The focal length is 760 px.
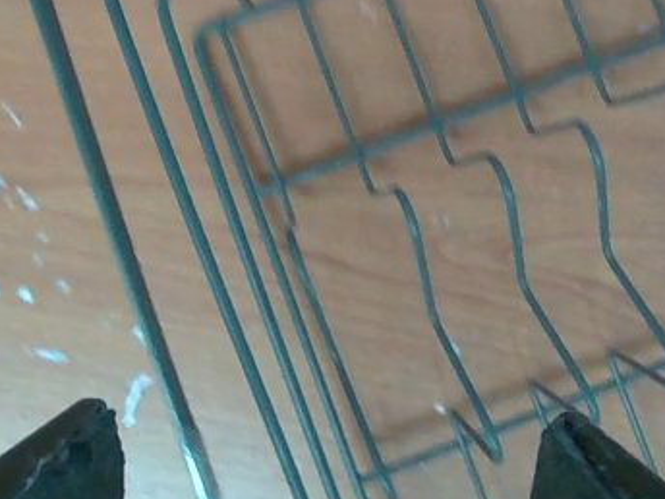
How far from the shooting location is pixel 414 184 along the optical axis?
10.96 inches

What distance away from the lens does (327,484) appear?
0.948 ft

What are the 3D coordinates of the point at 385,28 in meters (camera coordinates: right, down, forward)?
(0.019, -0.081, 0.271)

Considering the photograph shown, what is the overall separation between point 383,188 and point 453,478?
0.367ft

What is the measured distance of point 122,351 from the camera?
28.4 centimetres

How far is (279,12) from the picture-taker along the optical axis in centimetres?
27.0

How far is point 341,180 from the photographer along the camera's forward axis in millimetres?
278

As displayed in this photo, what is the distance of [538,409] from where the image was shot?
0.288 meters

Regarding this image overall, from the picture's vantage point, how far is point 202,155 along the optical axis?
0.276m

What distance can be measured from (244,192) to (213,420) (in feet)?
0.281

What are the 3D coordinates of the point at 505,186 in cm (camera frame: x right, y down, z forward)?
(6.4, -2.3, 27.8)

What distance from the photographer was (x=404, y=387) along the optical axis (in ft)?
0.944

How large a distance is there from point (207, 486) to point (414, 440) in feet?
0.257

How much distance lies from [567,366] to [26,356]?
201 mm

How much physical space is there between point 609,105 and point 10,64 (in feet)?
0.724

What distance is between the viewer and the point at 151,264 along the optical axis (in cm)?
28.0

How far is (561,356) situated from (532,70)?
0.107 meters

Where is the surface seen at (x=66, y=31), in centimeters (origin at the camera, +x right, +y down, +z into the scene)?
(-9.7, -8.0, 26.9)
